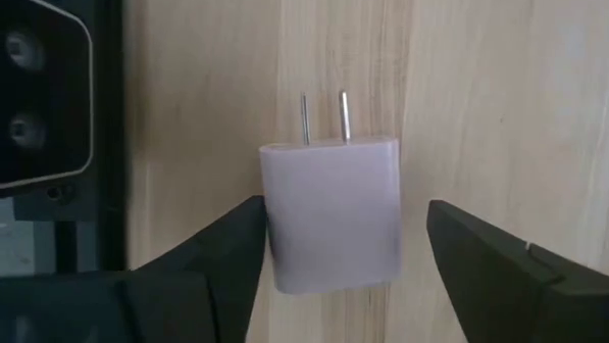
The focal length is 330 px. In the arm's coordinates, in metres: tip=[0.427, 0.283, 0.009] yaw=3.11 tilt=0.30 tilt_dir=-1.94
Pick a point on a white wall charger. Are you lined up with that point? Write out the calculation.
White wall charger: pixel (332, 211)
Spot straight below the gripper: (360, 217)
Offset right in the image ≈ -0.011 m
Offset up in the image ≈ 0.005 m
Image right, in the arm's axes = (cos(yaw), sin(yaw)) = (cos(3.11), sin(3.11)) = (-1.000, 0.032)
Image up, in the arm's axes = (-sin(yaw), cos(yaw)) = (-0.032, -1.000)
Move = offset right * image right + offset up * image up = -0.011 * (-1.000, 0.032) + 0.005 * (-0.032, -1.000) = (0.011, -0.005) m
Target = tip + move = (0.427, 0.283) + (0.011, -0.005) = (0.438, 0.278) m
Distance to move = sqrt(0.011^2 + (-0.005)^2) = 0.012 m
Lined up (within 0.02 m)? 0.012 < 0.02, so yes
